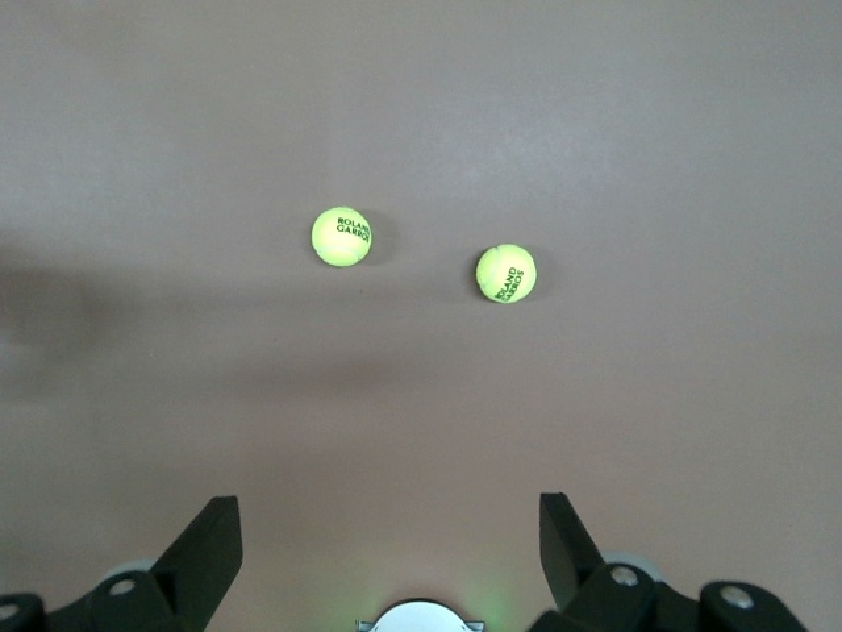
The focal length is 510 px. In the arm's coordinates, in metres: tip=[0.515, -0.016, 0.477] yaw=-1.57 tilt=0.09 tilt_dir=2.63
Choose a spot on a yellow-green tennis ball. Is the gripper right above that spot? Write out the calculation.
Yellow-green tennis ball: pixel (340, 229)
Where the gripper would land: (428, 290)
Gap right in the image ≈ -0.095 m
Gap up in the image ≈ 0.078 m
Image right, in the arm's axes = (cos(yaw), sin(yaw)) = (cos(-1.57), sin(-1.57)) = (0.001, -1.000)
Image up, in the arm's axes = (-sin(yaw), cos(yaw)) = (1.000, 0.001)
Move = gap right * image right + gap up * image up = -0.095 * (0.001, -1.000) + 0.078 * (1.000, 0.001) = (0.078, 0.095) m
New position = tip + move = (0.515, -0.016) + (0.078, 0.095) = (0.593, 0.079) m
Length of the move = sqrt(0.078^2 + 0.095^2) = 0.123 m
Lined up (within 0.02 m)? 0.123 >= 0.02, so no
